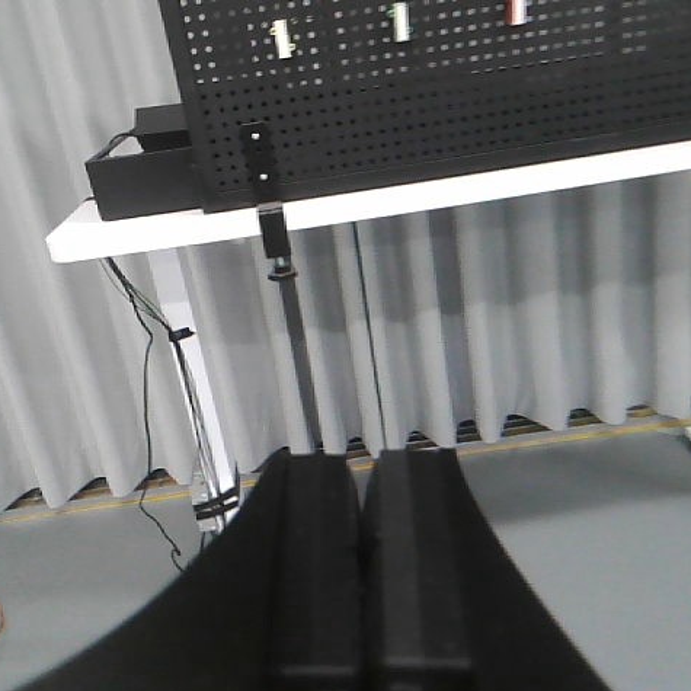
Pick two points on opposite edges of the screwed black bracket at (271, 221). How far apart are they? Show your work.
Real span ≈ 17.8 cm
Endpoints: (252, 122), (283, 278)
Span in the image = √((283 − 252)² + (278 − 122)²) = 159 px
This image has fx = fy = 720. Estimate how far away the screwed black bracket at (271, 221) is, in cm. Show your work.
Distance from the camera = focal length × real span ÷ span in the image = 720 × 17.8 ÷ 159 = 80.6 cm
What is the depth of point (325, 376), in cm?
166.9
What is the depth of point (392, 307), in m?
1.627
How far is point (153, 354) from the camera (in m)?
1.642
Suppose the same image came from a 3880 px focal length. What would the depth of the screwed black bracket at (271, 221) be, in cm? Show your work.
Distance from the camera = focal length × real span ÷ span in the image = 3880 × 17.8 ÷ 159 = 434.4 cm
